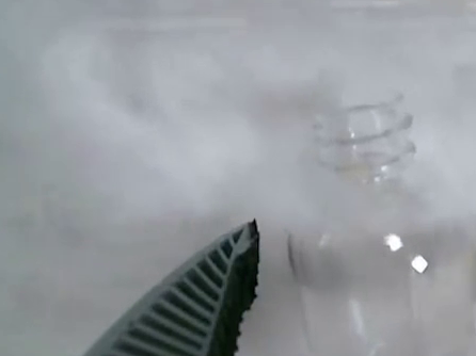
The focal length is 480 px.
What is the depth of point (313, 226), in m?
0.137
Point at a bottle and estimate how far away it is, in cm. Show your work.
Location: (386, 276)
Opposite edges: (299, 286), (474, 250)
Apparent span = sqrt((474 - 299)**2 + (286 - 250)**2) = 179 px
True span ~ 5.2 cm
Distance = focal length * true span / apparent span = 480 * 5.2 / 179 = 13.9 cm
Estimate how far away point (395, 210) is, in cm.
13.5
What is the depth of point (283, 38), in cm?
12.1
